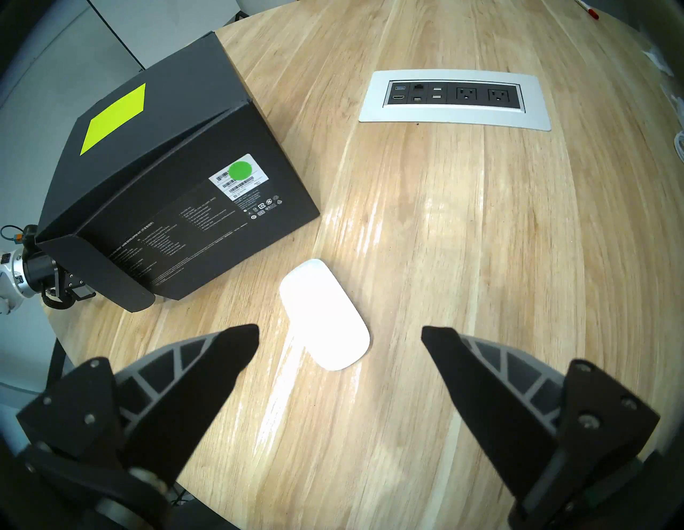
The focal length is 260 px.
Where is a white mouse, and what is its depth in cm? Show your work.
Position in the image: (326, 321)
Edge pixels: (291, 271), (353, 363)
Size in the image = √((353 - 291)² + (363 - 271)²) = 111 px
Actual size ≈ 11.2 cm
Depth = focal length · actual size / size in the image = 260 · 11.2 / 111 = 26.2 cm
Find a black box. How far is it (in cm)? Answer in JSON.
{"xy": [174, 181], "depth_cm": 18.0}
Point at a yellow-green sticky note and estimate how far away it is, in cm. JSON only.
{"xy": [129, 105], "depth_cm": 20.4}
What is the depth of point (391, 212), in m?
0.281
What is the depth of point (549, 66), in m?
0.307
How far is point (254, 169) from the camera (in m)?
0.208
